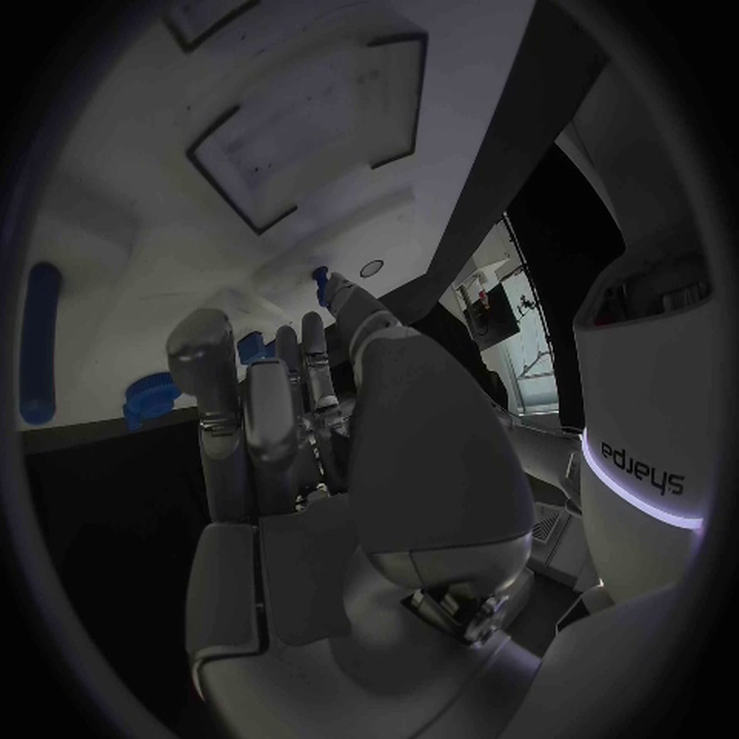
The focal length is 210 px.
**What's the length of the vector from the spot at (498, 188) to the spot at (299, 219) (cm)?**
Best guess: 17.8 cm.

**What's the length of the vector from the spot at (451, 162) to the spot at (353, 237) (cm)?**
Best guess: 7.5 cm.

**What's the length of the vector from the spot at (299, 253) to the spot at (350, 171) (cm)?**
Best guess: 5.9 cm.

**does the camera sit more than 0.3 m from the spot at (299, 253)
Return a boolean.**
False

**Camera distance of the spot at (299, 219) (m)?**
Its depth is about 0.093 m.

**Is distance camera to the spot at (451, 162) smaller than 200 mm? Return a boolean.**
True

